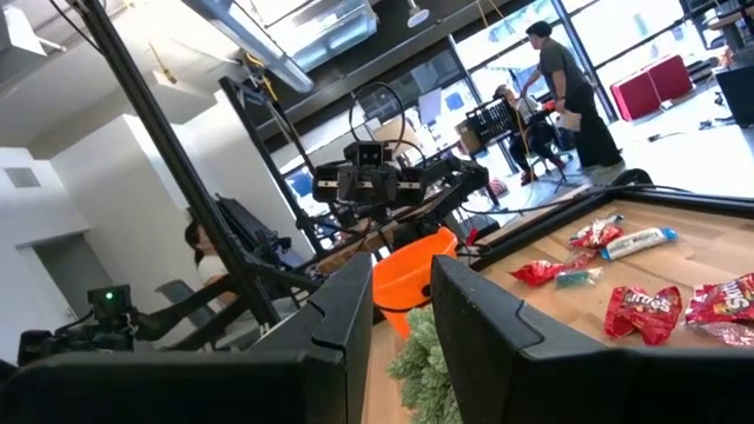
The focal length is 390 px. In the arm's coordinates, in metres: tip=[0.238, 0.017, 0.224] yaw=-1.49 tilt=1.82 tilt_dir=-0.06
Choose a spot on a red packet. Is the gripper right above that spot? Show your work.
Red packet: pixel (640, 312)
Going straight down, the gripper lands: below the image
Gap right in the image ≈ 0.179 m
Gap up in the image ≈ 0.260 m
Image right, in the arm's axes = (cos(yaw), sin(yaw)) = (cos(-1.49), sin(-1.49)) = (0.081, -0.997)
Image up, in the arm's axes = (-sin(yaw), cos(yaw)) = (0.997, 0.081)
Move = gap right * image right + gap up * image up = 0.179 * (0.081, -0.997) + 0.260 * (0.997, 0.081) = (0.274, -0.157) m
New position = tip + move = (0.238, 0.017) + (0.274, -0.157) = (0.512, -0.140) m
Length of the move = sqrt(0.274^2 + (-0.157)^2) = 0.316 m
Lined up (within 0.02 m)? 0.316 >= 0.02, so no
